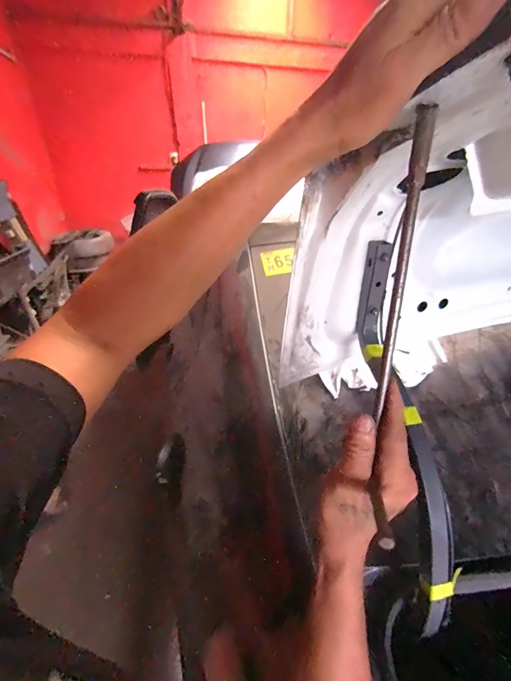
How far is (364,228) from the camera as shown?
14.51 inches

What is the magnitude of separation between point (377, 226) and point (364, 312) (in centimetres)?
10.8

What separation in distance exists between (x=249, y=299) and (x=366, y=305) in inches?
12.82

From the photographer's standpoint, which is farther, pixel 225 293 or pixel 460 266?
pixel 225 293

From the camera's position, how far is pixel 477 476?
0.46 metres

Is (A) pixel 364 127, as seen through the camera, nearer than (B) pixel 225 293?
Yes

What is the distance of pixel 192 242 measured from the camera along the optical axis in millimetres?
259

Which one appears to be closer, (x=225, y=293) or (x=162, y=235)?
(x=162, y=235)

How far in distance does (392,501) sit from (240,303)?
1.756 ft

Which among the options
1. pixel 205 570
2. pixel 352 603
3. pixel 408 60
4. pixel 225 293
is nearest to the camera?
pixel 408 60

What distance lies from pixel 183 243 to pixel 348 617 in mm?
344

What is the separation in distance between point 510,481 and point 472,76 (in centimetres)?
51.6

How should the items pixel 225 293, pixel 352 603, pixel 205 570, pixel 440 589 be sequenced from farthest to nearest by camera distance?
1. pixel 225 293
2. pixel 205 570
3. pixel 440 589
4. pixel 352 603

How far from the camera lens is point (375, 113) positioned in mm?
218

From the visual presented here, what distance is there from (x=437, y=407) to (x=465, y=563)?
0.706 feet

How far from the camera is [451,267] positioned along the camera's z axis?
0.46 metres

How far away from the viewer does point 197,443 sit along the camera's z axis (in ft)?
2.26

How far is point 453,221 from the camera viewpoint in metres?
0.41

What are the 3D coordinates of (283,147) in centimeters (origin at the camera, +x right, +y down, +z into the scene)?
(2.1, -14.5, 23.8)

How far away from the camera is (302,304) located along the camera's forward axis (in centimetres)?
41.9

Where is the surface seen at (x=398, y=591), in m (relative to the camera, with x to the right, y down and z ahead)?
(0.174, 0.306, 0.385)

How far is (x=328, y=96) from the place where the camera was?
222 millimetres

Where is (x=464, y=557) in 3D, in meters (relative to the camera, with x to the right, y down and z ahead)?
(0.271, 0.281, 0.409)
